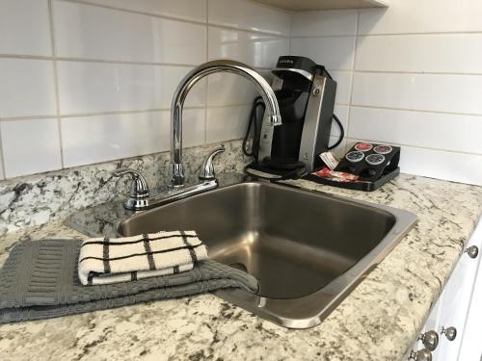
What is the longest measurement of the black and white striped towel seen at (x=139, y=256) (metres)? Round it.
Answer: About 0.2 m.
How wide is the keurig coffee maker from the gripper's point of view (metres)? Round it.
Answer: About 0.2 m across.
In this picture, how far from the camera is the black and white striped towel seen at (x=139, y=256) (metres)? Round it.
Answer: Looks like 0.9 m.
